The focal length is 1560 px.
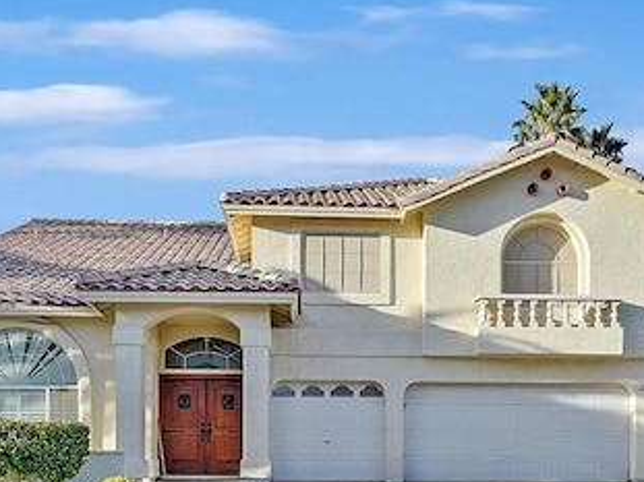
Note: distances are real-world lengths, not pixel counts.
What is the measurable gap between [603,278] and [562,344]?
162 cm

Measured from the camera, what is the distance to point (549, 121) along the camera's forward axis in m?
50.7

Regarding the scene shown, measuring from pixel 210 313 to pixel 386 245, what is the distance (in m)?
3.94

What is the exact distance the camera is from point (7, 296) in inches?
1182

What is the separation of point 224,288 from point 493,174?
19.2 feet

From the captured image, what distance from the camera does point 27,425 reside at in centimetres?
2847

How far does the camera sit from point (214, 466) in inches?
1210

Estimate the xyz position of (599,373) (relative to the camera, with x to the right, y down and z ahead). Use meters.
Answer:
(5.55, 2.65, 31.21)

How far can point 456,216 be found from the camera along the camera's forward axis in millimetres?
30665

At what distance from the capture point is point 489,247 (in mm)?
30626

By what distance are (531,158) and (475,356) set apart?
404 centimetres

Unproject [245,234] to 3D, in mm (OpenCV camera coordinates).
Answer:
(-1550, -126, 31714)

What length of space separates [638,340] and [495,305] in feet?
9.85

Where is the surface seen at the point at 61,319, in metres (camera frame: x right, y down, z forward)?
(-5.03, 1.52, 30.32)

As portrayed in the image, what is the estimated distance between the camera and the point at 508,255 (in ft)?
102

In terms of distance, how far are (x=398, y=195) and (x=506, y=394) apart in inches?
178

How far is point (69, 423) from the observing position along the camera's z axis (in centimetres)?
2946

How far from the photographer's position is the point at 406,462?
3102cm
